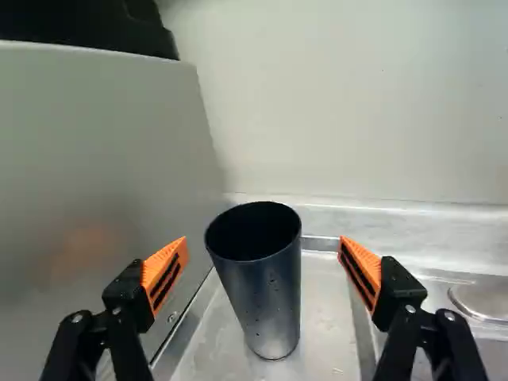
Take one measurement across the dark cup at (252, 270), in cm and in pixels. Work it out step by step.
Real span ~ 16.9 cm
Endpoints: (251, 349), (253, 202)
Apparent span = sqrt((253 - 251)**2 + (349 - 202)**2) = 147 px
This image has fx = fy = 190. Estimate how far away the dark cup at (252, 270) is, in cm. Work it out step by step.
Distance from the camera = focal length * real span / apparent span = 190 * 16.9 / 147 = 21.8 cm
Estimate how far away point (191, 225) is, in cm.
26.9
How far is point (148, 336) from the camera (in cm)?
20.8
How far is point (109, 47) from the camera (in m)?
0.164
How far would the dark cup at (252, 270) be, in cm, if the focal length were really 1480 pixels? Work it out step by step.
Distance from the camera = focal length * real span / apparent span = 1480 * 16.9 / 147 = 170.1 cm
